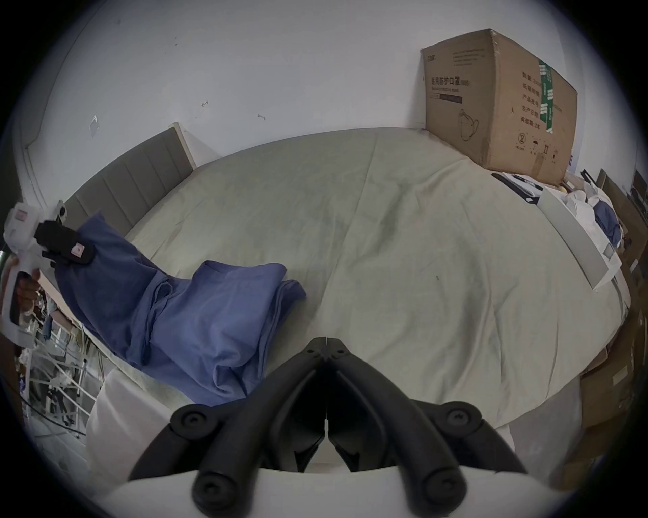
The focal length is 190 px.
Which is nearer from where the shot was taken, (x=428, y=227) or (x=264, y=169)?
(x=428, y=227)

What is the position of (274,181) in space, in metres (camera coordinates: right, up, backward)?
(-0.135, 0.214, -0.489)

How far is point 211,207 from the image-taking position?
1.527ft

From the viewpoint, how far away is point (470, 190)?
13.38 inches

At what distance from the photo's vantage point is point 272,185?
0.470m

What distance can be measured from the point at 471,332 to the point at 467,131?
728 mm

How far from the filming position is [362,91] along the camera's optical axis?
740mm

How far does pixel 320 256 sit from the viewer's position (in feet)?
0.888

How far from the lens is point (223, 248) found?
32.6 cm

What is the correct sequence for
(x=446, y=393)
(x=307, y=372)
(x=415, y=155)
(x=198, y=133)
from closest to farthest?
(x=307, y=372), (x=446, y=393), (x=415, y=155), (x=198, y=133)

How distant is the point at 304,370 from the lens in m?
0.073

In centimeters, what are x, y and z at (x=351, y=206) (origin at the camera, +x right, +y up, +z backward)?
(5.1, 9.7, -34.2)

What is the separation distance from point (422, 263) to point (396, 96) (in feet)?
3.414

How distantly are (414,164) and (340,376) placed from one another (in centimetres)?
54.6

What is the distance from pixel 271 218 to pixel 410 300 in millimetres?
286

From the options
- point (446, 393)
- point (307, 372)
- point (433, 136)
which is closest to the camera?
point (307, 372)

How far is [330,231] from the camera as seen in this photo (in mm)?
303

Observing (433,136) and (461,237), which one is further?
(433,136)

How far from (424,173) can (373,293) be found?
37.0 centimetres

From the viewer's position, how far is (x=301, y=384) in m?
0.065

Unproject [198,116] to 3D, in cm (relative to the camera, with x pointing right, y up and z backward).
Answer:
(-78.8, 90.0, -81.7)

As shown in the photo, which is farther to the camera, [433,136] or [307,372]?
[433,136]

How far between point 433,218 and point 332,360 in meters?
0.300
